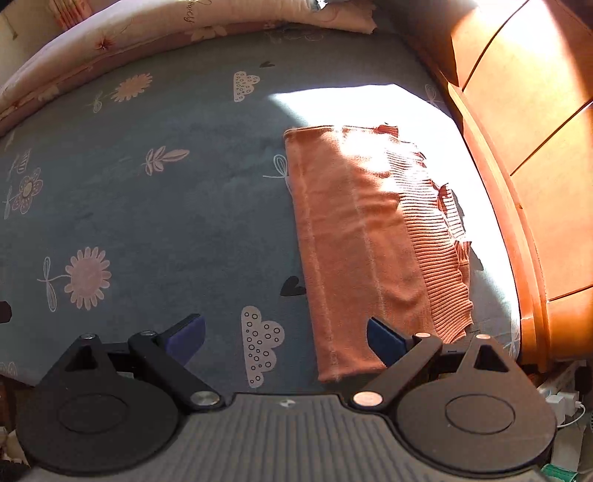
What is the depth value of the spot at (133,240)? Approx. 487mm
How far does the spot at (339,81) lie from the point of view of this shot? Approx. 591mm
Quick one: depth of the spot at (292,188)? Approx. 489mm
